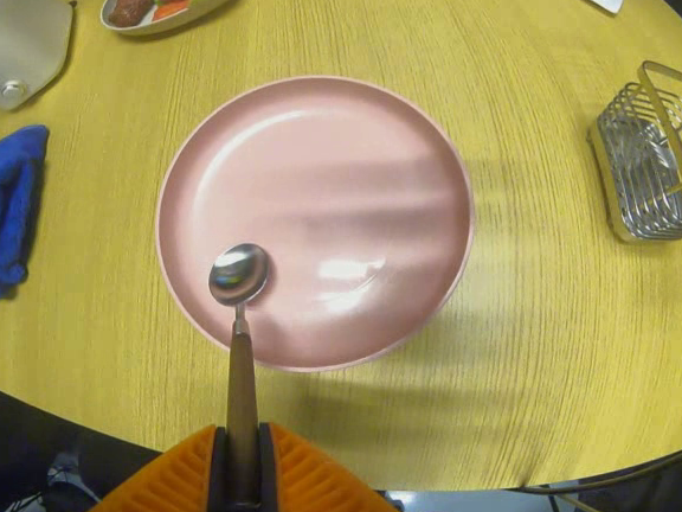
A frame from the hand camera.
depth to the spot at [219, 222] ... 10.1 inches.
farther one between the spot at [518, 308] and the spot at [343, 487] ... The spot at [518, 308].
the spot at [142, 304] camera depth ... 10.3 inches.
lens-to-spot at [308, 358] distance ... 8.8 inches.
nearer the camera, the spot at [281, 330] or the spot at [17, 66] ... The spot at [281, 330].
Euclidean distance the spot at [219, 222] to the spot at [518, 308] ... 8.1 inches.
